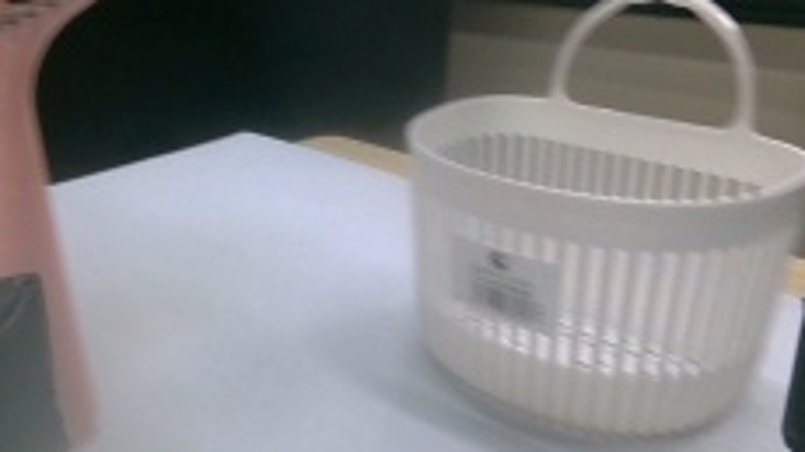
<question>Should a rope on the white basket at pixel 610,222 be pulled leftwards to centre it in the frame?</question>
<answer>Yes.</answer>
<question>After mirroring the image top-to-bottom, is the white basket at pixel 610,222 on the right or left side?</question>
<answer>Right.</answer>
